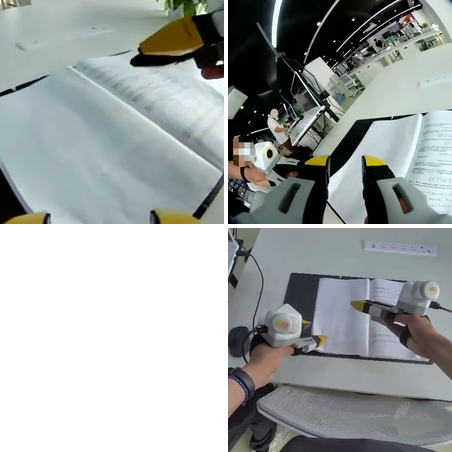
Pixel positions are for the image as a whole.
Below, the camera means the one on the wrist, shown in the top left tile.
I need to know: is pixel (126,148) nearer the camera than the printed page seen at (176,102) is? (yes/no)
Yes.
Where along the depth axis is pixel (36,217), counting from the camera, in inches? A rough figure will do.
4 inches.
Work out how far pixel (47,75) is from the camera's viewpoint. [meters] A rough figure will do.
0.36 meters.
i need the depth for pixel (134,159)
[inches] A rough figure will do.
9 inches.
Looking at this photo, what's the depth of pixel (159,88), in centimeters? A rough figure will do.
34 centimeters.
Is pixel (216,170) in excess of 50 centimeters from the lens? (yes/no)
No.
